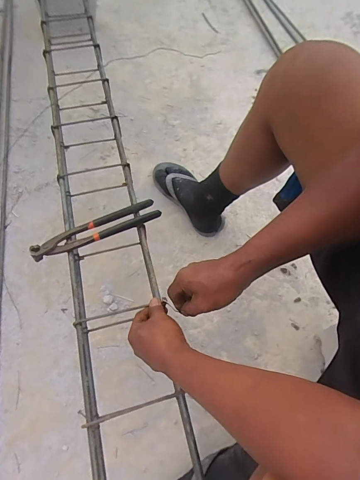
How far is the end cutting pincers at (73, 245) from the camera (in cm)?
54.5
